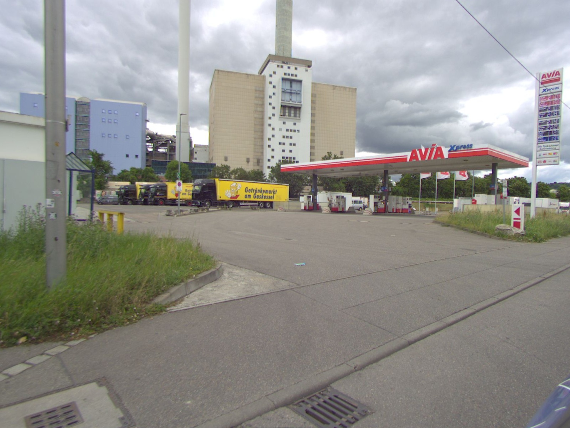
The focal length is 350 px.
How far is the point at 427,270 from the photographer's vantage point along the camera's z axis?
7800 millimetres

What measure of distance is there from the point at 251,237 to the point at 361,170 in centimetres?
3076

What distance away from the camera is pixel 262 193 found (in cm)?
5474

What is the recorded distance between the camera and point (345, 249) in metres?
10.9

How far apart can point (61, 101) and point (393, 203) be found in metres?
37.0

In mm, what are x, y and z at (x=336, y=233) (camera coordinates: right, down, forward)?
(2404, 863, 16391)

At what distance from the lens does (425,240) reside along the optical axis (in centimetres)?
1377

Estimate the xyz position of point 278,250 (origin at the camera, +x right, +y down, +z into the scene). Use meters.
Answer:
(-0.20, 1.02, 10.20)

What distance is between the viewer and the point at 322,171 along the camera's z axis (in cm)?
4382

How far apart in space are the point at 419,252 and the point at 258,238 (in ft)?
20.7

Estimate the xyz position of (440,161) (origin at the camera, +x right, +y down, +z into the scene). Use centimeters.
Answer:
(1423, -460, 3217)

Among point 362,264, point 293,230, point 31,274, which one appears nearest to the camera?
point 31,274

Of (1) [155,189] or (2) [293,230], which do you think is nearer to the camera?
(2) [293,230]

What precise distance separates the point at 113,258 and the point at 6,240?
168 centimetres

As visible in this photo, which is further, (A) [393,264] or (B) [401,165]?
(B) [401,165]

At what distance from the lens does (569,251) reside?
1191 cm

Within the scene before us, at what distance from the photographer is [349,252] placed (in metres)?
10.1

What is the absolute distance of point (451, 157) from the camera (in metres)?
29.9

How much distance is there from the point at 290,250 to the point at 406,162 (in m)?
27.0

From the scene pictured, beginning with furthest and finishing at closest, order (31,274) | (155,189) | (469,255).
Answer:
(155,189) → (469,255) → (31,274)

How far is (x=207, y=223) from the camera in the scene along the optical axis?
73.3 feet

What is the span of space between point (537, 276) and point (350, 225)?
12711mm

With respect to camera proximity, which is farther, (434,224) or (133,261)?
(434,224)
